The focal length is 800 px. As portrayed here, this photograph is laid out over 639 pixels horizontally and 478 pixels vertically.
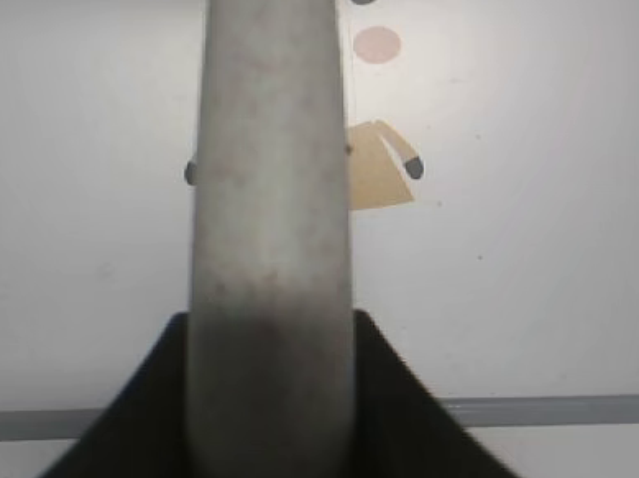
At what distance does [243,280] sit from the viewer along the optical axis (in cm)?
8.6

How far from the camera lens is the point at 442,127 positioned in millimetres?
230

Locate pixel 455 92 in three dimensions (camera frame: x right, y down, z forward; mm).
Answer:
(39, -42, 230)

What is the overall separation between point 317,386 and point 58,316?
160 mm

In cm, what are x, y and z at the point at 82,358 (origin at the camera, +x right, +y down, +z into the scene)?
(-6.7, 3.4, 22.9)

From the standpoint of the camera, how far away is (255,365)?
8.6 cm

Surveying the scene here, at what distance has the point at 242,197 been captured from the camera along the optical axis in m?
0.087

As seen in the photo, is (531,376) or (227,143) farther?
(531,376)

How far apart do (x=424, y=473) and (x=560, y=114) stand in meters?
0.173

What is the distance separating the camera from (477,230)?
230 millimetres

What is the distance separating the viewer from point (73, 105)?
22.8 cm

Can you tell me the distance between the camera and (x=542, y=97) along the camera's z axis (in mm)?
230

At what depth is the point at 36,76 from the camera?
228 millimetres

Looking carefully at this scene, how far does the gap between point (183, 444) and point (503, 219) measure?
0.520 ft

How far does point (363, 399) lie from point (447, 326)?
5.52 inches

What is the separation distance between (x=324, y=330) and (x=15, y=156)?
0.554 feet

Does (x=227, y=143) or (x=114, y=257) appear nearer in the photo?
(x=227, y=143)

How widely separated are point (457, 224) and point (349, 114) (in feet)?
0.144

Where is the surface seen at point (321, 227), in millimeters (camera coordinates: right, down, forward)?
(0, -1, 88)

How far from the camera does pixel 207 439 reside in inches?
3.48

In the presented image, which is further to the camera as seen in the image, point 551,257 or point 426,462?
point 551,257
